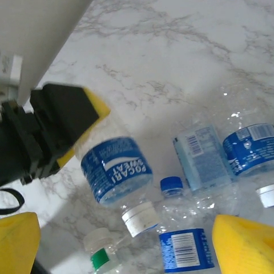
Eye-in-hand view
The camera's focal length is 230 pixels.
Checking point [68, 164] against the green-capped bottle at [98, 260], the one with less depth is the green-capped bottle at [98, 260].
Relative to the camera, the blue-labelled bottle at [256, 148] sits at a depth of 254mm.
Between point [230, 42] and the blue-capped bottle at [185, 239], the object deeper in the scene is point [230, 42].
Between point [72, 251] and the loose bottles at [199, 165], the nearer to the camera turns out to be the loose bottles at [199, 165].
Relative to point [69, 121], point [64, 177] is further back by 223mm.
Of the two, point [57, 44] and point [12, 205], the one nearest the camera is point [12, 205].
